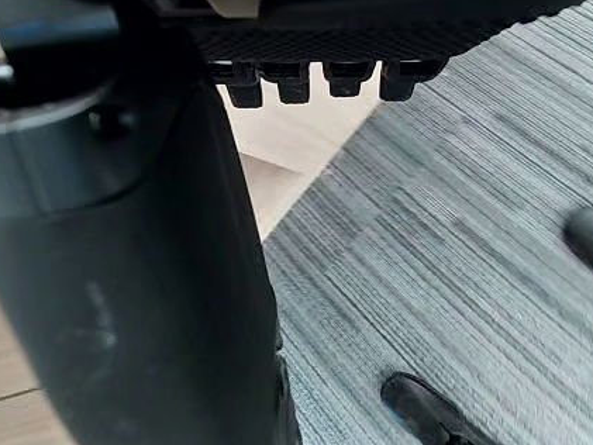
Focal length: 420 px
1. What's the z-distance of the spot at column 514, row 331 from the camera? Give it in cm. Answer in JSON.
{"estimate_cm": 55.2}
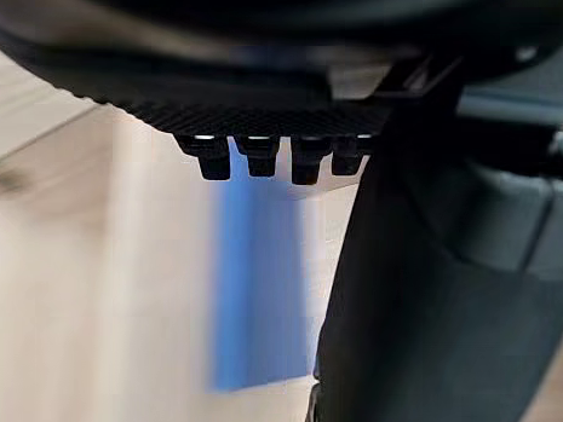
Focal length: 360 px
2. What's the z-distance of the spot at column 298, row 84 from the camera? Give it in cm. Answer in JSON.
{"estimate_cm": 5.2}
